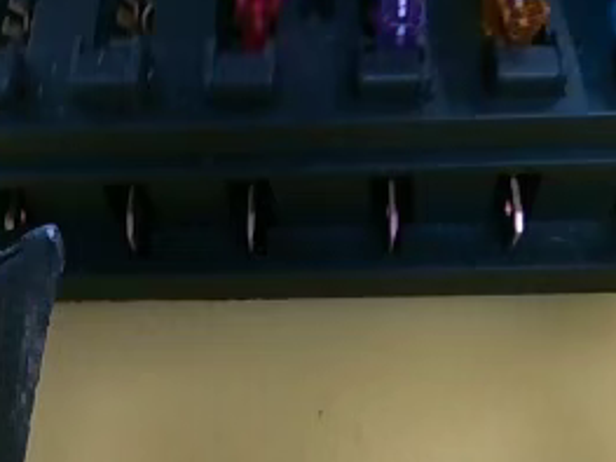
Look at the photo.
Can you tell me which is farther away, the spot at pixel [418, 106] or the spot at pixel [158, 310]?
Answer:
the spot at pixel [158, 310]
Distance of the spot at pixel [460, 106] from the lens?
Answer:
4.2 in
what is distance of the spot at pixel [293, 397] to the camera
Answer:
4.8 in
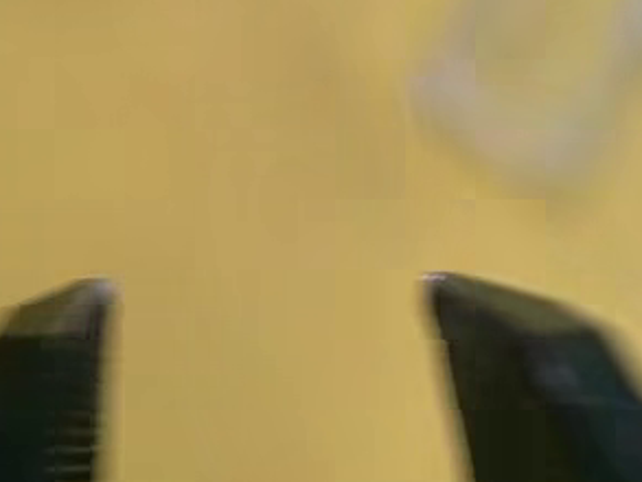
Can you tell me which is farther away, the spot at pixel [101, 312] or the spot at pixel [14, 430]?
Answer:
the spot at pixel [101, 312]
Distance of the spot at pixel [459, 294] from the lens?
Answer:
3.8 in
what is distance of the spot at pixel [456, 373] to the camera
Answer:
3.7 in
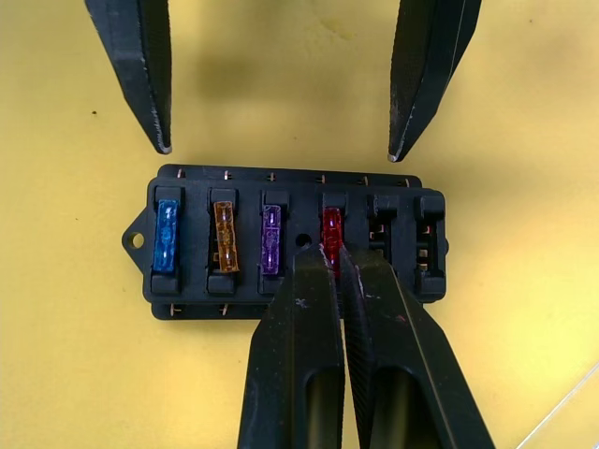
Can you tell me which is farther away, the spot at pixel [423, 350] or the spot at pixel [425, 20]?
Answer:
the spot at pixel [425, 20]
Distance of the spot at pixel [557, 428] from the lens?
Answer:
5.5 in
what is distance of the spot at pixel [284, 129] to the camera
Answer:
5.6 in
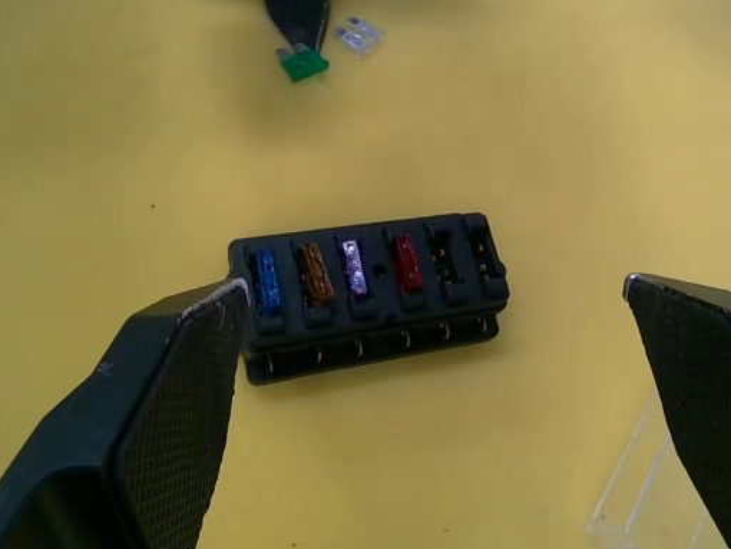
Can you tell me which is farther away, the spot at pixel [697, 334] or the spot at pixel [473, 268]?
Answer:
the spot at pixel [473, 268]
Distance of the spot at pixel [257, 308] from the lens?
Answer:
7.0 in
what is distance of the spot at pixel [397, 323] to the camera
Answer:
7.2 in
